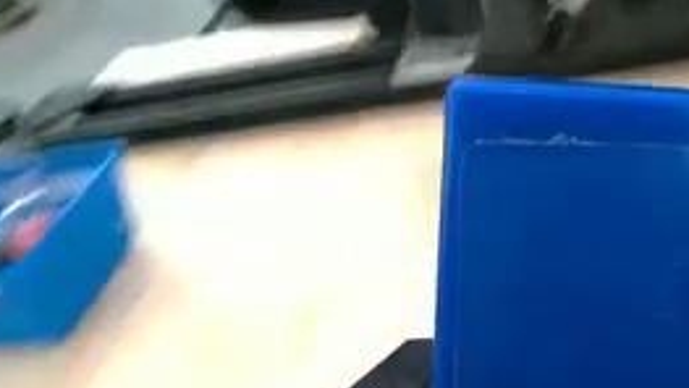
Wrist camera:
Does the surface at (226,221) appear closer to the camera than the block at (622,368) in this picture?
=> no
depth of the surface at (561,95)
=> 77 mm
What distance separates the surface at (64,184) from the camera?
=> 510 mm
